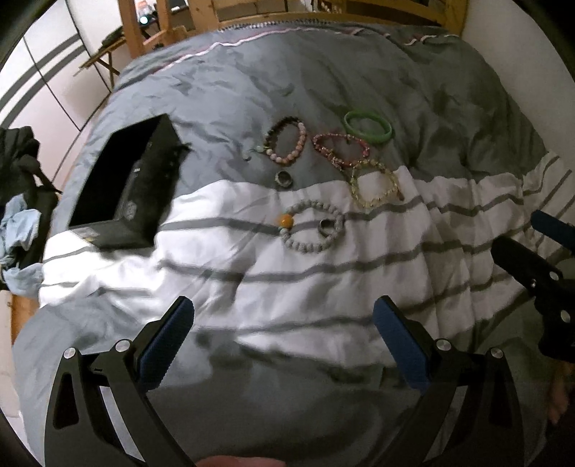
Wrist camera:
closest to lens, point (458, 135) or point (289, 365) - point (289, 365)
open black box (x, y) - (125, 183)
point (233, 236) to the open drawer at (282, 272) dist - not found
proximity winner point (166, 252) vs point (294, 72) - point (166, 252)
